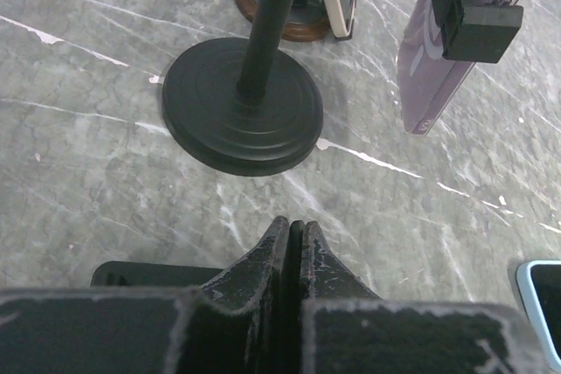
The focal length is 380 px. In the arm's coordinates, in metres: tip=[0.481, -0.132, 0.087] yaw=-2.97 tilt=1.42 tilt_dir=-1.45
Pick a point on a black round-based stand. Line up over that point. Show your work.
Black round-based stand: pixel (243, 104)
Going straight down, the gripper lands at: (262, 283)
Gap right in the image ≈ -0.026 m
Gap up in the image ≈ 0.112 m
Image right, in the arm's axes = (cos(yaw), sin(yaw)) = (cos(-2.97), sin(-2.97)) = (-0.985, -0.171)
Image up, in the arm's axes = (-sin(yaw), cos(yaw)) = (0.171, -0.985)
Move = gap right * image right + gap up * image up = -0.026 * (-0.985, -0.171) + 0.112 * (0.171, -0.985) = (0.045, -0.106) m
Target = tip + move = (0.481, -0.132) + (0.045, -0.106) = (0.526, -0.238) m
Distance to move = sqrt(0.045^2 + (-0.106)^2) = 0.115 m
Lined up to begin with (within 0.02 m)? 0.115 >= 0.02, so no
